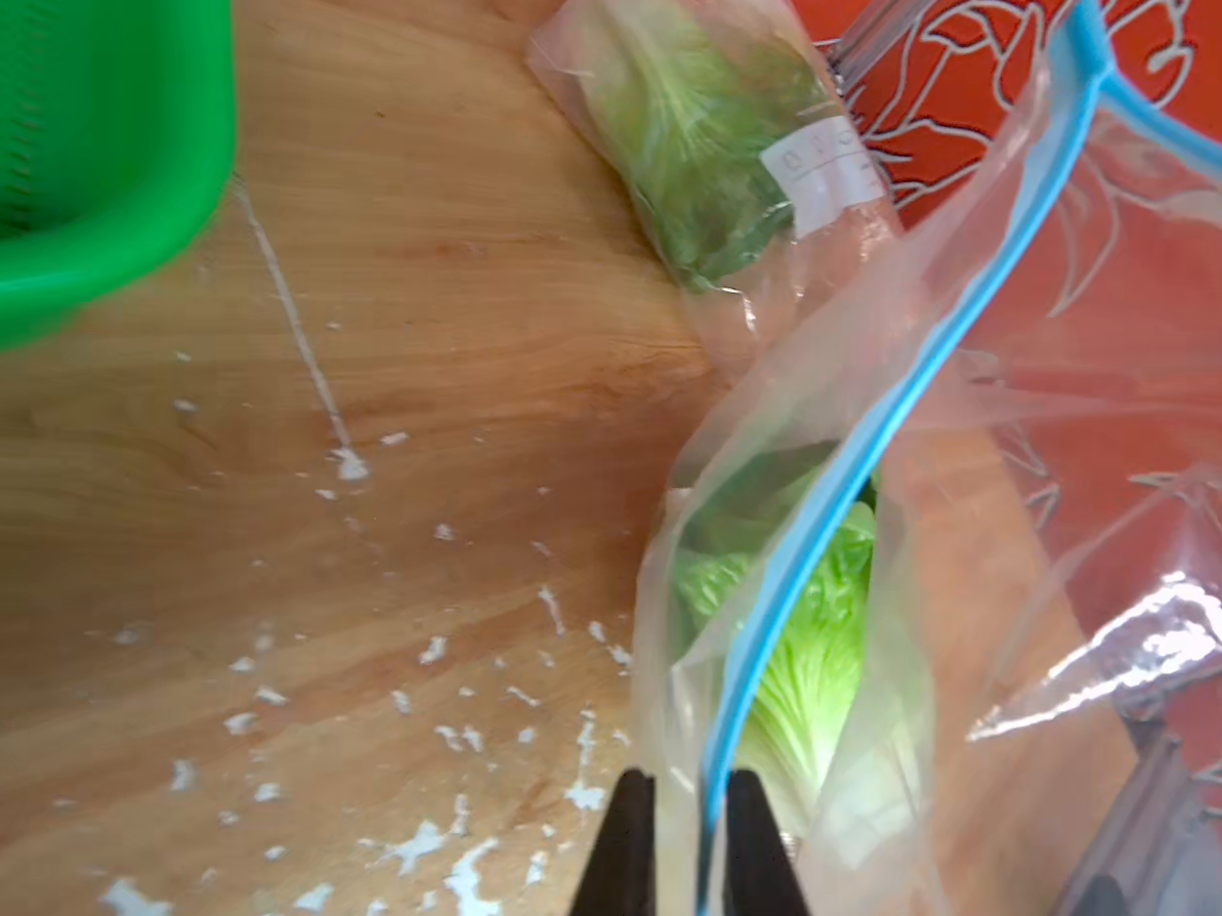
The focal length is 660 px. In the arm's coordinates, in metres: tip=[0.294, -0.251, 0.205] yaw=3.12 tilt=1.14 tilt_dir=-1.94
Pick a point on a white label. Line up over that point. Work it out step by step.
White label: at (819, 163)
Going straight down, the gripper lands at: (372, 838)
Offset right in the picture ≈ 0.143 m
Offset up in the picture ≈ 0.317 m
Picture right, in the arm's axes = (cos(yaw), sin(yaw)) = (cos(3.12), sin(3.12)) = (-1.000, 0.022)
Picture up, in the arm's axes = (-sin(yaw), cos(yaw)) = (-0.022, -1.000)
Move = offset right × picture right + offset up × picture up = 0.143 × (-1.000, 0.022) + 0.317 × (-0.022, -1.000) = (-0.150, -0.314) m
New position = tip + move = (0.294, -0.251) + (-0.150, -0.314) = (0.144, -0.565) m
Distance to move = √((-0.150)² + (-0.314)²) = 0.348 m
Already lined up (within 0.02 m)? 0.348 ≥ 0.02, so no
